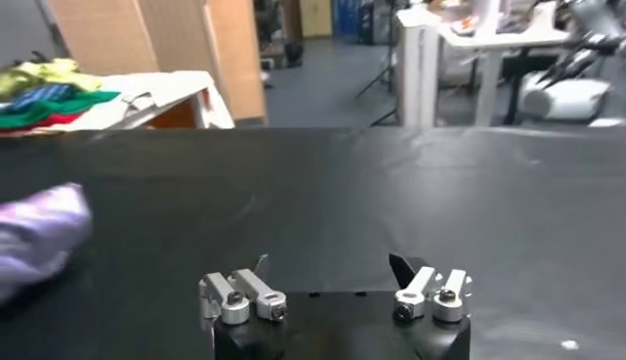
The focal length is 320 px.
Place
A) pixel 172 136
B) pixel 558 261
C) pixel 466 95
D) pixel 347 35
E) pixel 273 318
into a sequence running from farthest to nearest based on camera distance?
1. pixel 347 35
2. pixel 466 95
3. pixel 172 136
4. pixel 558 261
5. pixel 273 318

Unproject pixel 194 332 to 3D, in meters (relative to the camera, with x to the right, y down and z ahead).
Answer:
(-0.102, 0.123, 0.269)

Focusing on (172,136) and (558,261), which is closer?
(558,261)

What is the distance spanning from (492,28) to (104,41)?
2.32 metres

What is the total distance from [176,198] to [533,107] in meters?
2.73

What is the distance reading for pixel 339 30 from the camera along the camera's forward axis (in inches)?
250.69

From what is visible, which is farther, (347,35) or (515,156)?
(347,35)

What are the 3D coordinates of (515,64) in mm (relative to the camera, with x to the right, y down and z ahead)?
(1253, -757, 1992)

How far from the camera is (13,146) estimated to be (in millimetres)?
705

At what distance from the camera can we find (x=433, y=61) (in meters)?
1.15

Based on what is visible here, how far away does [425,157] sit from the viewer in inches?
18.85

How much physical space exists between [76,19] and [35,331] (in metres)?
2.47

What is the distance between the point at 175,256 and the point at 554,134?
568 mm

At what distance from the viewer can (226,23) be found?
7.320 ft

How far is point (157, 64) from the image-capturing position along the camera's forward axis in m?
2.32

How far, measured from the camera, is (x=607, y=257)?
11.45 inches

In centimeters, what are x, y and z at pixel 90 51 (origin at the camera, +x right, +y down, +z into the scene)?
(-150.8, -89.8, 213.7)

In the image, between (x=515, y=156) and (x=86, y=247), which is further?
(x=515, y=156)

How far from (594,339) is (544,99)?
2.64 m

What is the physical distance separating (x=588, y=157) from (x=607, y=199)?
0.329 feet

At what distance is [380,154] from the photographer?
1.637 feet

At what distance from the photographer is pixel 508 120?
2.15m

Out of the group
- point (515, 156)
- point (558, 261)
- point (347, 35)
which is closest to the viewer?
point (558, 261)
